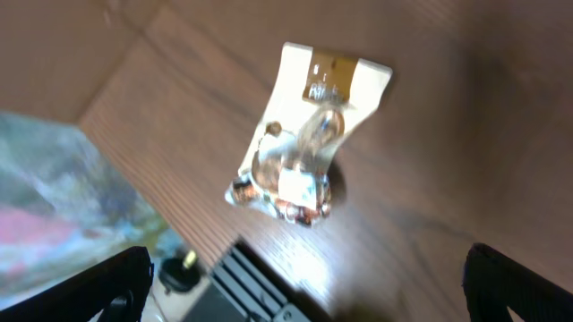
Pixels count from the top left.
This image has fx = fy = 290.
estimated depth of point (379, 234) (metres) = 0.370
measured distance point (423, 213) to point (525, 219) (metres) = 0.109
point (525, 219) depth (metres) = 0.332
